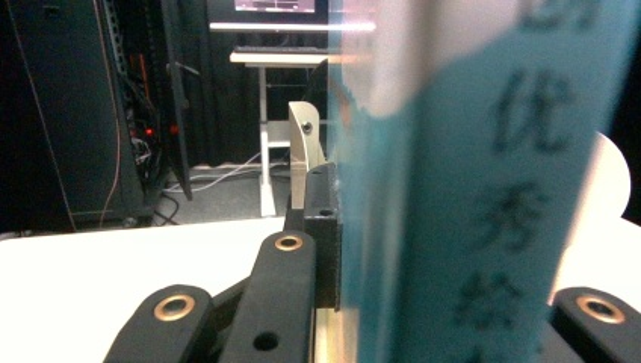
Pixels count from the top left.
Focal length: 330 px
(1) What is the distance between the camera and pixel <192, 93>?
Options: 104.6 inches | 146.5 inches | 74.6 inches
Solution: 74.6 inches
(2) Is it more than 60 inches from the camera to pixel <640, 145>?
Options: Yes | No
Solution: No
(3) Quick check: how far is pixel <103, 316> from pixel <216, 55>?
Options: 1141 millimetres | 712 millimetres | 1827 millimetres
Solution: 1827 millimetres
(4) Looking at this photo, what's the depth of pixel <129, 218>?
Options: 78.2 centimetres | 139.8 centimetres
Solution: 139.8 centimetres
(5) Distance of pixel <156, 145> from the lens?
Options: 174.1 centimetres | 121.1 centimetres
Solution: 174.1 centimetres
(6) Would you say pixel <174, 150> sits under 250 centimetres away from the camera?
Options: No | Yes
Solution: Yes
